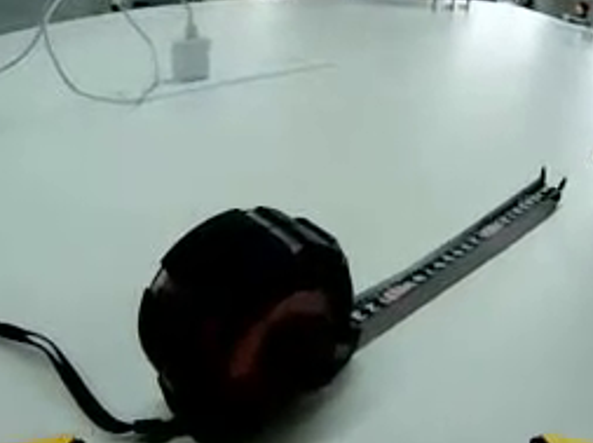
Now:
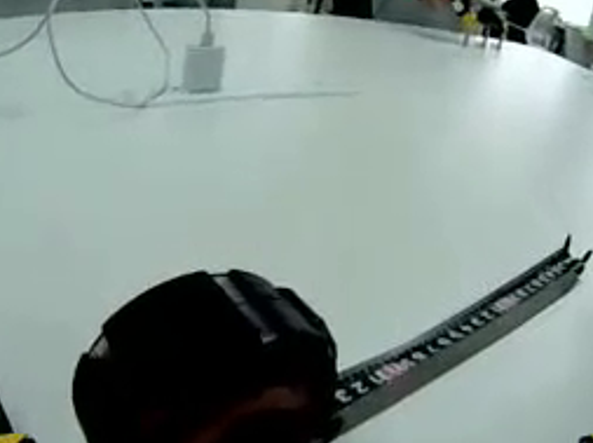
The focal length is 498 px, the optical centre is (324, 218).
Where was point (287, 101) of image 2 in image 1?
[271, 80]
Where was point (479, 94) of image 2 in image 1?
[453, 53]
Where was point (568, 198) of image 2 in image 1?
[544, 135]
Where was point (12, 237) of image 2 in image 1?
[44, 229]
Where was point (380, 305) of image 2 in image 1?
[380, 243]
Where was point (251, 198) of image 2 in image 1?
[253, 167]
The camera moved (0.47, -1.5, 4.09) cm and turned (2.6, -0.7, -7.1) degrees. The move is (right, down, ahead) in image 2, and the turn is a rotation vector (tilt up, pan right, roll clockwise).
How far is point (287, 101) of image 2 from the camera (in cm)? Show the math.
Same point in image 1: (271, 80)
Lens distortion: small
Without the rotation = (271, 80) rotated by (-2.6, 0.7, 7.1) degrees = (294, 99)
Parallax in x = 294 - 287 = 7 px, too small to triangulate
Depth ≈ 58.1 cm
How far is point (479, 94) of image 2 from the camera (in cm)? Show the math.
Same point in image 1: (453, 53)
Lens distortion: too large to triangulate
Depth ≈ 83.7 cm
